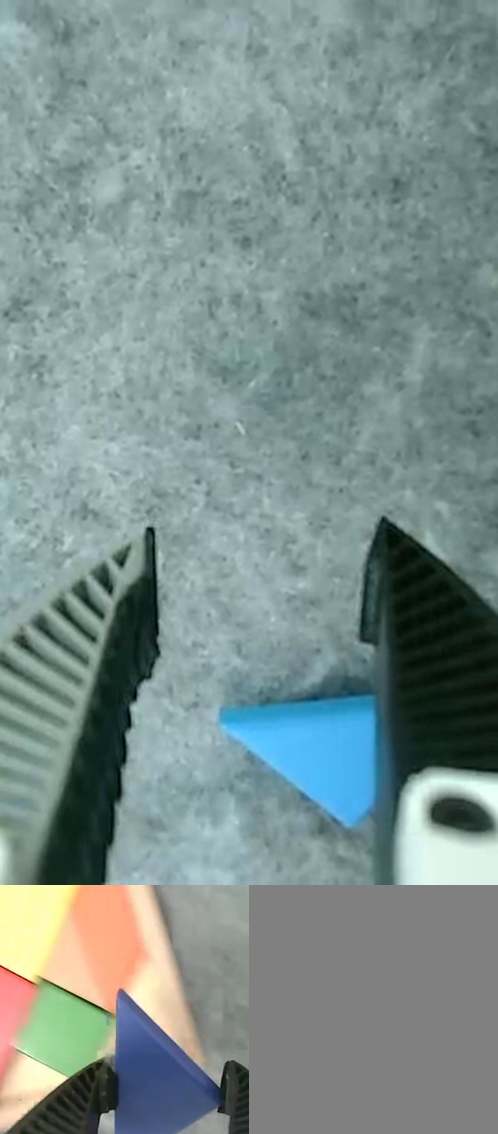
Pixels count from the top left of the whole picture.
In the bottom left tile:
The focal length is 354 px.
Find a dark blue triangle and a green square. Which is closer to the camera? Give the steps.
Dark blue triangle: at (151, 1079), depth ≈ 12.1 cm
Green square: at (65, 1032), depth ≈ 16.5 cm
Comparison: 12.1 < 16.5
Closer: dark blue triangle
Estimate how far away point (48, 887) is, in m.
0.155
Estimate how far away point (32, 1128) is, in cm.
9.0
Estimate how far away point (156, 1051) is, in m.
0.117
